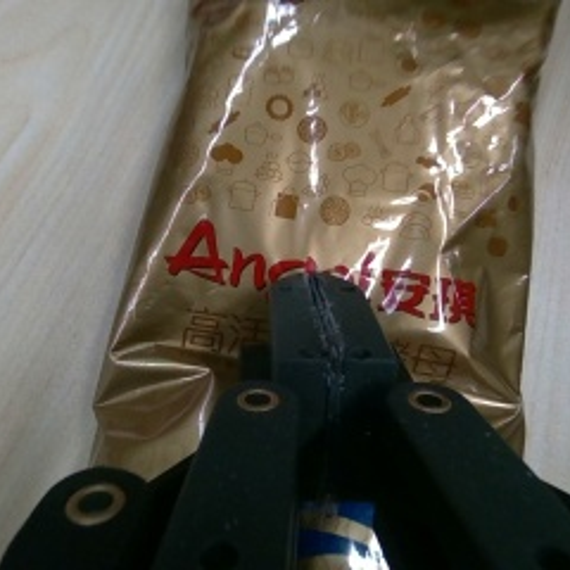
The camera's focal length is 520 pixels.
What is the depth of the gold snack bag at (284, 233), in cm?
10.1
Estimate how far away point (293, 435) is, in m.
0.062
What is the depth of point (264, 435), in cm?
6.3
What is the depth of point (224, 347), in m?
0.095
